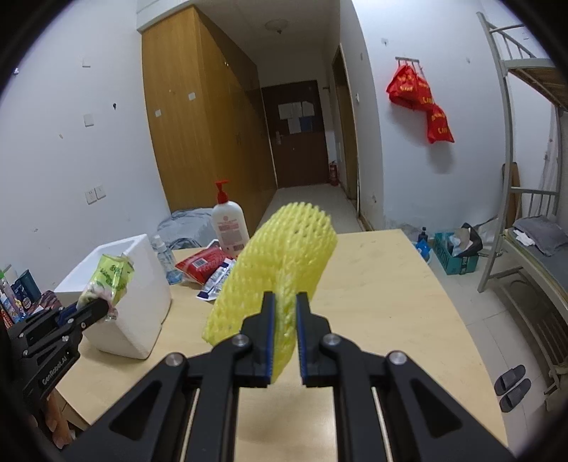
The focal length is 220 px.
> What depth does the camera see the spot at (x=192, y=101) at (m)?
1.362 meters.
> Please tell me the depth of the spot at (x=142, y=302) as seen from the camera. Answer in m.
0.312 meters.
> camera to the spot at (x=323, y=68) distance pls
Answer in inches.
117.7 inches.
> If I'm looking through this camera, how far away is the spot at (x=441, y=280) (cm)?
128.1 centimeters.
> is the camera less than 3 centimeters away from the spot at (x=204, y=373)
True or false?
False.
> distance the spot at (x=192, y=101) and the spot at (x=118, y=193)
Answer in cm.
91.2 centimeters.
